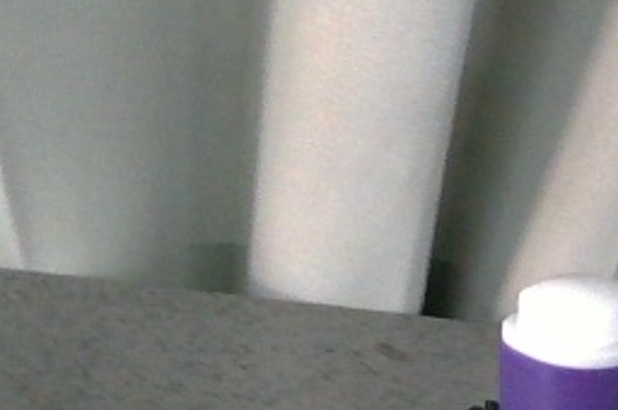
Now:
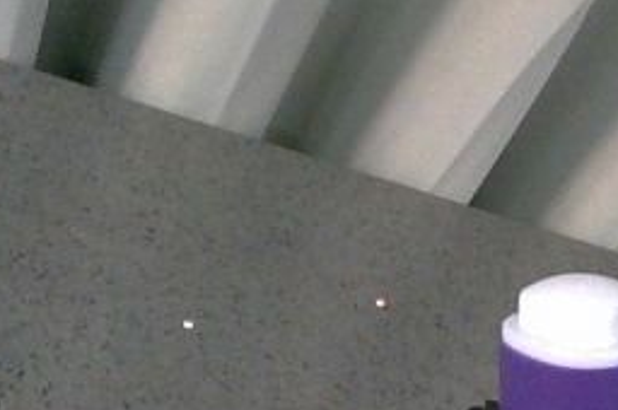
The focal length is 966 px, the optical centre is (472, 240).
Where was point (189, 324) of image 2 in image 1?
out of view
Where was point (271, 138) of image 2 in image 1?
out of view
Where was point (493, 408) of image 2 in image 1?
on the gripper
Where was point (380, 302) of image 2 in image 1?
out of view
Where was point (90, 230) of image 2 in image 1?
out of view
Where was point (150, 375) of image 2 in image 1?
out of view
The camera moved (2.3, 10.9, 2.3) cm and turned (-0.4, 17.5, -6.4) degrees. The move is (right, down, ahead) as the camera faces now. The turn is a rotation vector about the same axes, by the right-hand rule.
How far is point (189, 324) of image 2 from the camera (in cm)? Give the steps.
Same point in image 1: out of view, so can't triangulate
Estimated depth ~ 37.3 cm
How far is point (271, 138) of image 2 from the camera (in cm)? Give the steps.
Same point in image 1: out of view, so can't triangulate
Estimated depth ~ 52.7 cm
